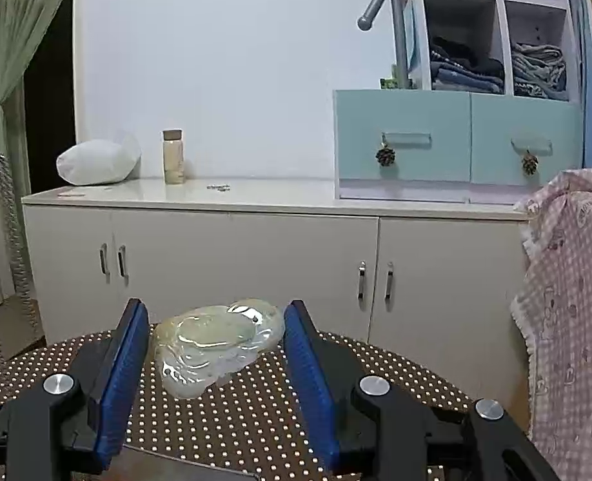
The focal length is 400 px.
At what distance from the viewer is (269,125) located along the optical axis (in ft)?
4.520

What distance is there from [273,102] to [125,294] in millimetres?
820

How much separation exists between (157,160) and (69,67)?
99.3 centimetres

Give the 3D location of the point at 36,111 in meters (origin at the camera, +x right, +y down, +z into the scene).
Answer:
(-1.538, -0.774, 1.943)

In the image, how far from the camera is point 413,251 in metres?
0.954

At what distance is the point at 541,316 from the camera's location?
34.21 inches

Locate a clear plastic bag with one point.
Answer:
[209,358]

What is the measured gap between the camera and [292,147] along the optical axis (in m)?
1.388

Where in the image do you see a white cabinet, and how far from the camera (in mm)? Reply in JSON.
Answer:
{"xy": [248, 262], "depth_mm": 1026}

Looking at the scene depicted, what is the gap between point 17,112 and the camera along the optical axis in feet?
6.262

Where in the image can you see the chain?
(9,242)

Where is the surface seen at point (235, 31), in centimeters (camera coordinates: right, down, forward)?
(-19.6, -75.7, 130.1)

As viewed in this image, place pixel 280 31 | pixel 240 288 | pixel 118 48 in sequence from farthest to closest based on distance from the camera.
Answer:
pixel 118 48
pixel 280 31
pixel 240 288

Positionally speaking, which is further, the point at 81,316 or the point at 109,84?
the point at 109,84

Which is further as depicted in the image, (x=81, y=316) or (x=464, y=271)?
(x=81, y=316)

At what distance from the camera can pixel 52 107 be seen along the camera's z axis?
6.261 feet

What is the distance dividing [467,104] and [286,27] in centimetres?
71.0

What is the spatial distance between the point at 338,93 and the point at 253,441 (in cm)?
86.3

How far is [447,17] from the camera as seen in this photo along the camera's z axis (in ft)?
3.450

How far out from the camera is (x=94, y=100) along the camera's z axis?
1463mm
